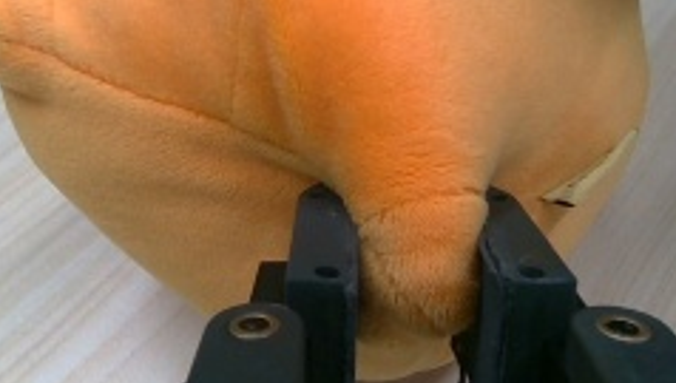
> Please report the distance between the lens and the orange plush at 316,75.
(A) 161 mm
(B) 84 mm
B
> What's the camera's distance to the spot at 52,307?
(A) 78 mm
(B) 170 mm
B
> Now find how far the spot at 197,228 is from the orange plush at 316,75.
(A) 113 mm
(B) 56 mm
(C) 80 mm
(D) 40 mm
D
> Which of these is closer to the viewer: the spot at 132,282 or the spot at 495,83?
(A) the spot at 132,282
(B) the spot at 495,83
B
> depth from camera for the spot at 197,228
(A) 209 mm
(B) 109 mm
B
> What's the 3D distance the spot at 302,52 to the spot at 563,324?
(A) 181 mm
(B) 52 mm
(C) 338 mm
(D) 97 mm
B
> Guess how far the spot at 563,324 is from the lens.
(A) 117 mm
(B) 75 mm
B
